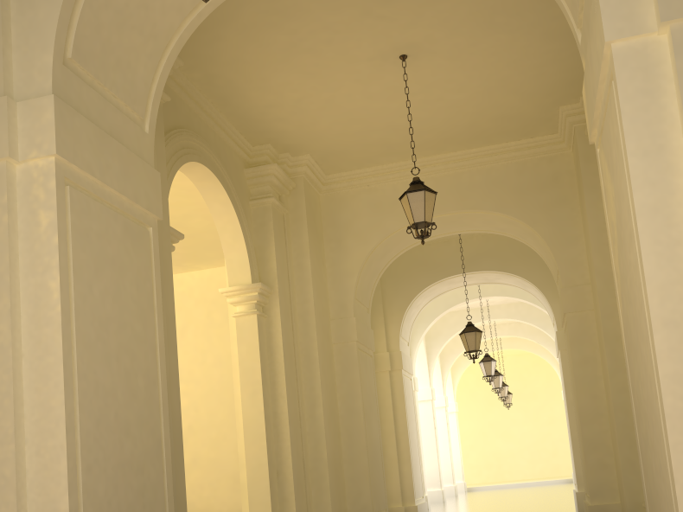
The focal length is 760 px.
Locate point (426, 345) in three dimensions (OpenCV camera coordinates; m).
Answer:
(3.02, 3.15, 26.58)

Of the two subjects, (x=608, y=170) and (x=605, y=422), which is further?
(x=605, y=422)

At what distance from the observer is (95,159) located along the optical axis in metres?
5.75

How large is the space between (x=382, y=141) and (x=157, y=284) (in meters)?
7.07

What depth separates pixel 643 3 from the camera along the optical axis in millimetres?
4482

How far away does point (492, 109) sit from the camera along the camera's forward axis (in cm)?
1202

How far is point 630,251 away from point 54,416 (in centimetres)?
375

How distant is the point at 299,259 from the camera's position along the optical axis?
12825mm

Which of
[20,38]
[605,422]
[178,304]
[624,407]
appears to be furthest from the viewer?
[178,304]

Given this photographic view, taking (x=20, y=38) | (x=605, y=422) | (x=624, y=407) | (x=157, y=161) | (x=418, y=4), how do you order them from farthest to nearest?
(x=605, y=422), (x=624, y=407), (x=418, y=4), (x=157, y=161), (x=20, y=38)

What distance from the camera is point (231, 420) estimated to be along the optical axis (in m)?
18.2

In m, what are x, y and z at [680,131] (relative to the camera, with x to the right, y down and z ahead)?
(1.88, -0.68, 4.28)

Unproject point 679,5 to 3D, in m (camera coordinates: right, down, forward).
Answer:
(1.84, -1.35, 4.32)

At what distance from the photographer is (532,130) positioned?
12.8 metres

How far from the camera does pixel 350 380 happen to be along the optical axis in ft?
42.9

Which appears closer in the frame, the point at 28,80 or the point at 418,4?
the point at 28,80

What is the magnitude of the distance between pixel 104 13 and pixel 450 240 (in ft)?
41.8

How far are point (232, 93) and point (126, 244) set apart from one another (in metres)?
5.35

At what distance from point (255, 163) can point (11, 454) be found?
27.6ft

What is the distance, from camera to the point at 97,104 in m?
5.99

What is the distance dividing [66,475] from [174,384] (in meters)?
3.27

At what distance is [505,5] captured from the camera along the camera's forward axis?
31.1 feet

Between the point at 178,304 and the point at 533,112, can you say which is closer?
the point at 533,112
